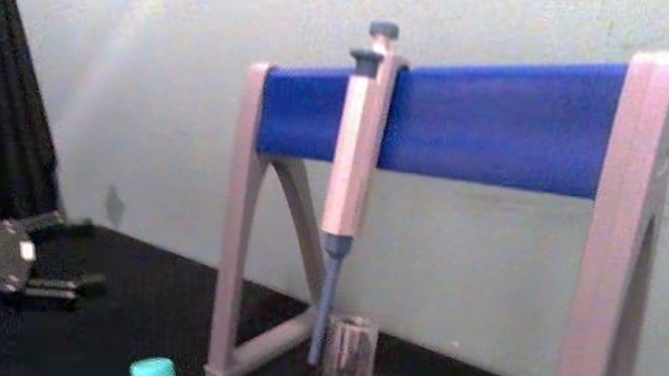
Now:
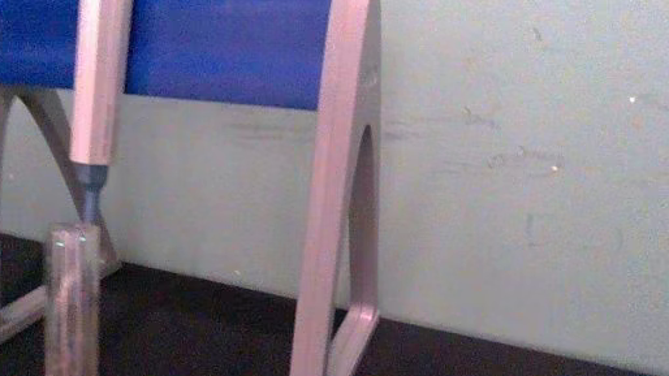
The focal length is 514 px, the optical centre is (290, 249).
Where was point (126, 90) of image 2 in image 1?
[379, 165]
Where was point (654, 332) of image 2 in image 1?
out of view
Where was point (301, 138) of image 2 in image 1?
[545, 216]
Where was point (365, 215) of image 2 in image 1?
[628, 309]
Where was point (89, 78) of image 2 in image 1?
[348, 156]
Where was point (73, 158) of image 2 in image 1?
[323, 227]
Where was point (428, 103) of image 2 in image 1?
out of view
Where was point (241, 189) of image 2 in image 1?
[471, 260]
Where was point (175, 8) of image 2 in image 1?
[436, 89]
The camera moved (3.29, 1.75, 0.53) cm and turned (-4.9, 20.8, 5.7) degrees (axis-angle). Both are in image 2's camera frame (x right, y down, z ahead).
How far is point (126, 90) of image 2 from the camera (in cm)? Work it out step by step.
In image 1: (379, 165)
Lens distortion: small
With the camera's turn undone = (379, 165) rotated by (4.9, -20.8, -5.7) degrees = (179, 119)
Parallax in x = 179 - 126 = 53 px
Pixels from centre = 179 - 290 = -111 px
Depth = (focal length * move right - pixels from centre * move ahead) / parallax = (514 * 3.29 - (-111) * 0.53) / 53 = (1691.06 - (-58.83)) / 53 = 1749.89 / 53 = 33.0 cm
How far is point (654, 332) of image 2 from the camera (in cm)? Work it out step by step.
In image 1: out of view, so can't triangulate
Estimated depth ≈ 39.2 cm
